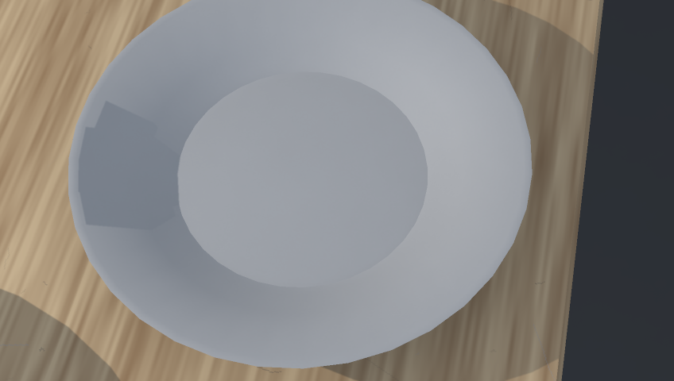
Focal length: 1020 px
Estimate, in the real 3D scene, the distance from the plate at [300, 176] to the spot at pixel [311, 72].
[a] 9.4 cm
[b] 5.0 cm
[b] 5.0 cm
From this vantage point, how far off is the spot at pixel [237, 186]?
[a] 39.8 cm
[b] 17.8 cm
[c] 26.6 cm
[a] 39.8 cm
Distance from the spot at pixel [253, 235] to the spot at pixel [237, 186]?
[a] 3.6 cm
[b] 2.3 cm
[b] 2.3 cm
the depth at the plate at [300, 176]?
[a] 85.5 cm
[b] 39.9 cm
[b] 39.9 cm
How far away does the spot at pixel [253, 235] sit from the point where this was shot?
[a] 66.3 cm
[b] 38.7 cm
[b] 38.7 cm
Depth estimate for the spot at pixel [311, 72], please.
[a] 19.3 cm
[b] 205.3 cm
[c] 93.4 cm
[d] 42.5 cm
[d] 42.5 cm
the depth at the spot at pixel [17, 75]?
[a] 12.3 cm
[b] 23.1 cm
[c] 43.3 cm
[c] 43.3 cm
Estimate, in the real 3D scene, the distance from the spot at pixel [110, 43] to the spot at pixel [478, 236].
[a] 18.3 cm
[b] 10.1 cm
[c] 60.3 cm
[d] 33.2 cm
[a] 18.3 cm
